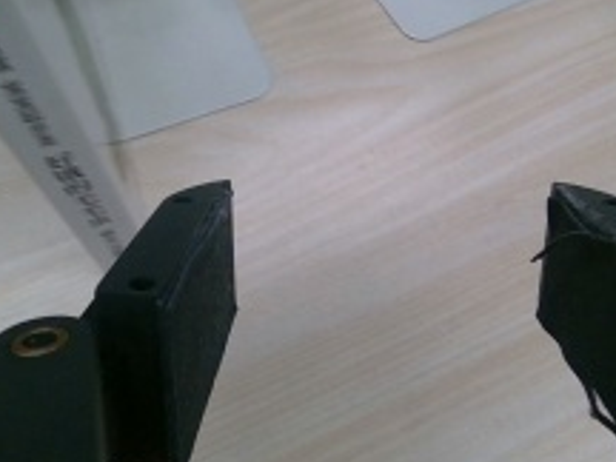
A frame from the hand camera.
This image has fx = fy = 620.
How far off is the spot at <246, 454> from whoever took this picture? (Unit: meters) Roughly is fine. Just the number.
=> 0.19
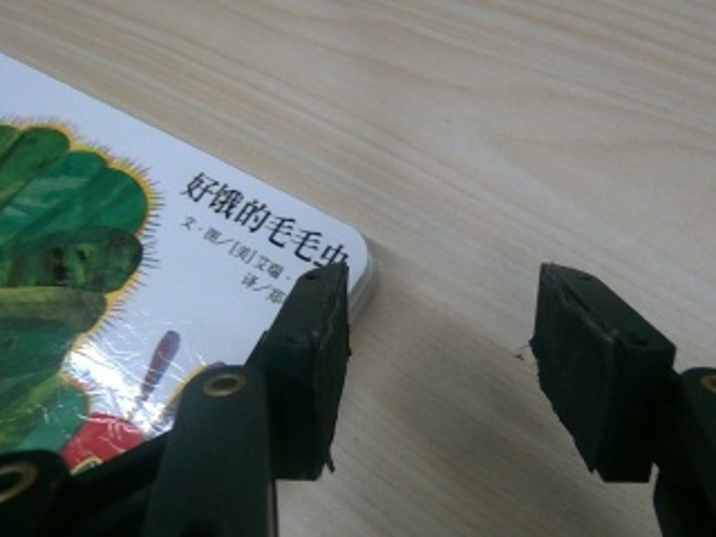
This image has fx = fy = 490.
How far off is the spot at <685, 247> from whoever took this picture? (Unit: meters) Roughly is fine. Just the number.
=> 0.12
